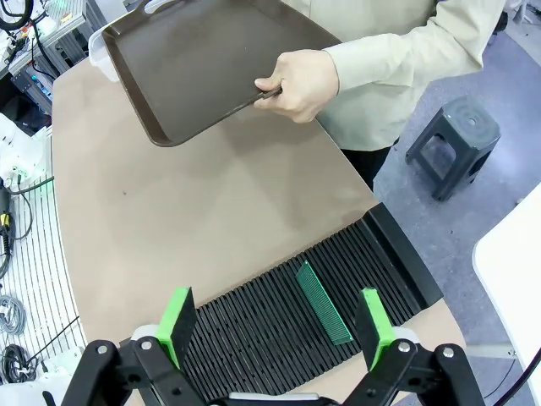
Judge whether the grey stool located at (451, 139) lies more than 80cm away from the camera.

yes

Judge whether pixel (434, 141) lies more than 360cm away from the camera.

no

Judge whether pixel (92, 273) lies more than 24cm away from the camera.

yes

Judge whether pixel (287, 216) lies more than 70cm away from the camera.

no

